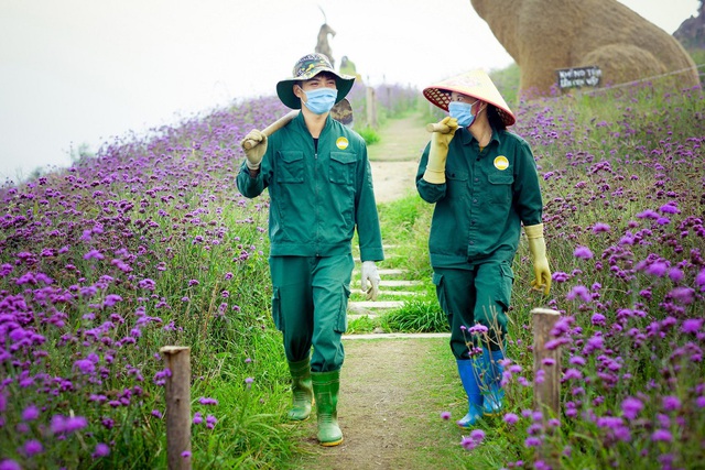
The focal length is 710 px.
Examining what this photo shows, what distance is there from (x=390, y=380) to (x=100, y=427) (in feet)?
8.78

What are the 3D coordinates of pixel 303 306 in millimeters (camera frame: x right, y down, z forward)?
(-293, 428, 4234)

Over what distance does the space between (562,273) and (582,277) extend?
1154 millimetres

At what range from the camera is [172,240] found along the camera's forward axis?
5113mm

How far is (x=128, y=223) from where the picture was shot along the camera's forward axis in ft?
16.9

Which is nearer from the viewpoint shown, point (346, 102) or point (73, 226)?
point (73, 226)

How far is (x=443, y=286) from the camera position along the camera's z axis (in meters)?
4.23

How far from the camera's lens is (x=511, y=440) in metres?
3.47

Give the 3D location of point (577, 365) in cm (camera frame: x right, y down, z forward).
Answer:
(98, 57, 309)

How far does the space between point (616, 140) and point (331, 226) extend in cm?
585

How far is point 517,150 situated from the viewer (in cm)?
421

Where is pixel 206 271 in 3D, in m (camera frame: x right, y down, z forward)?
(-1.07, 0.27, 5.20)

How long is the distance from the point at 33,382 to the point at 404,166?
1142 cm

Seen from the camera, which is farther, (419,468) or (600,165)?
(600,165)

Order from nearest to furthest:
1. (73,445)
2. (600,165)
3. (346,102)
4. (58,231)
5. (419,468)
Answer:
(73,445)
(419,468)
(58,231)
(600,165)
(346,102)

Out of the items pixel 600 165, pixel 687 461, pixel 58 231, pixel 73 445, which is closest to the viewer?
pixel 687 461

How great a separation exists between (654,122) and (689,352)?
284 inches

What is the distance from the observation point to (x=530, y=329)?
183 inches

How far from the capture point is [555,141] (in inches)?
347

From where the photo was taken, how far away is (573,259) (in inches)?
191

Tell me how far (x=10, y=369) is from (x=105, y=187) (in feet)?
14.9

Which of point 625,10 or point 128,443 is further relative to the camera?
point 625,10

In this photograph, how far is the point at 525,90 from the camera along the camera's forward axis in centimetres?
1493
